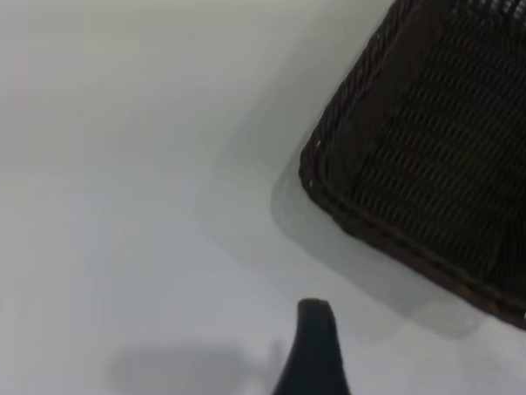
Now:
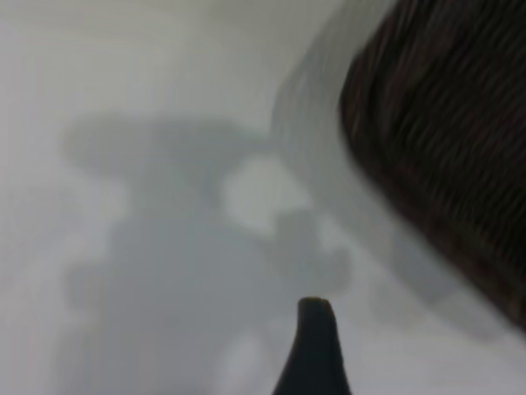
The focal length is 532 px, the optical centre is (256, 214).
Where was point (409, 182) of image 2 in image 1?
[347, 206]
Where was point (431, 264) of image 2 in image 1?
[403, 288]
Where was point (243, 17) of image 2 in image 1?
[244, 150]
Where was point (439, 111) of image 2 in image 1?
[379, 183]
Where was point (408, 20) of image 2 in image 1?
[329, 124]
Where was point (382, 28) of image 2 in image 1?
[315, 131]
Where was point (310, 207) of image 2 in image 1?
[309, 260]
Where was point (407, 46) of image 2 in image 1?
[331, 138]
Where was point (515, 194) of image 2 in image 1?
[446, 227]
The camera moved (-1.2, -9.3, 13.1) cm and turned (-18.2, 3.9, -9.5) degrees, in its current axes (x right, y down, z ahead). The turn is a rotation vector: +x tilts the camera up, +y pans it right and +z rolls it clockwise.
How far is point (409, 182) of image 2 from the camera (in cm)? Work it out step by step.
Match in image 1: (347, 206)
Lens distortion: small
With the camera's turn undone = (347, 206) rotated by (18.2, -3.9, 9.5) degrees = (328, 45)
Parallax in y = 45 - 182 = -137 px
Pixels from centre = 45 - 214 = -169 px
Depth = (focal length * move down - pixels from centre * move ahead) / parallax = (532 * (-9.3) - (-169) * 13.1) / (-137) = (-4947.6 - (-2213.9)) / (-137) = -2733.7 / (-137) = 20.0 cm
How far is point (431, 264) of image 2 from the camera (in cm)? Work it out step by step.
Match in image 1: (403, 288)
Lens distortion: small
With the camera's turn undone = (403, 288) rotated by (18.2, -3.9, 9.5) degrees = (365, 139)
Parallax in y = 139 - 264 = -125 px
Pixels from centre = 139 - 214 = -75 px
Depth = (focal length * move down - pixels from centre * move ahead) / parallax = (532 * (-9.3) - (-75) * 13.1) / (-125) = (-4947.6 - (-982.5)) / (-125) = -3965.1 / (-125) = 31.7 cm
